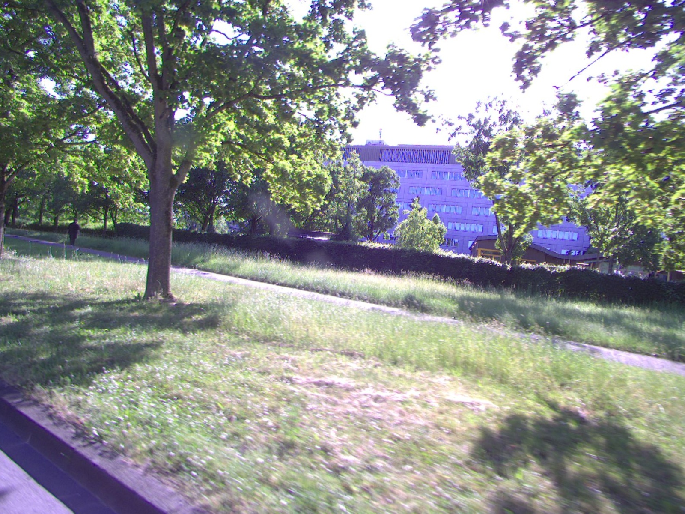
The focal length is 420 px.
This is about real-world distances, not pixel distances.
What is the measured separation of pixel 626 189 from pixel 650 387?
410cm

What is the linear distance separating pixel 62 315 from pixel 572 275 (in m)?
27.4

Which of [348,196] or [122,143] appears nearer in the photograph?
[122,143]

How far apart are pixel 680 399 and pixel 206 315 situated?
7240 mm

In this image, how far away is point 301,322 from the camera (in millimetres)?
6667

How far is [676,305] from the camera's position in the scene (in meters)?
23.7

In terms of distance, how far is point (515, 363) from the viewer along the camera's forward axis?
6228 millimetres

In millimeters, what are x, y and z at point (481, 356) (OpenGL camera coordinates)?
(2061, -1413, -6090)

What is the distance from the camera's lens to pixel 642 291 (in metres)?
24.8

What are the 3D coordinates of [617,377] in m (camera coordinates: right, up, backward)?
(3.84, -1.62, -5.64)

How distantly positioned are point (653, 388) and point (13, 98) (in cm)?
1789

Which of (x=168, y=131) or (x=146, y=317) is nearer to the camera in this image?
(x=146, y=317)

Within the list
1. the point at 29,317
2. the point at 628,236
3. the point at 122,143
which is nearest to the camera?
the point at 29,317

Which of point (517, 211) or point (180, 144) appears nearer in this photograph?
point (517, 211)

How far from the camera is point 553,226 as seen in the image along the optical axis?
26.4 feet

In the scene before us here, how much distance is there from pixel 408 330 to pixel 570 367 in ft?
8.14

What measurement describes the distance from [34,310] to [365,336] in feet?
17.2

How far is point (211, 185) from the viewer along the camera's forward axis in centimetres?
4156

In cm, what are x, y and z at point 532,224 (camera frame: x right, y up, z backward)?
(381, 62, -823)

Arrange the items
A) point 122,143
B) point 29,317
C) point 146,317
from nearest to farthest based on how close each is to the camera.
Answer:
point 29,317
point 146,317
point 122,143

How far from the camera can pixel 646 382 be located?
5.41 metres

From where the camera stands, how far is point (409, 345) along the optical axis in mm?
6203

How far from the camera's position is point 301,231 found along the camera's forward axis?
40375mm
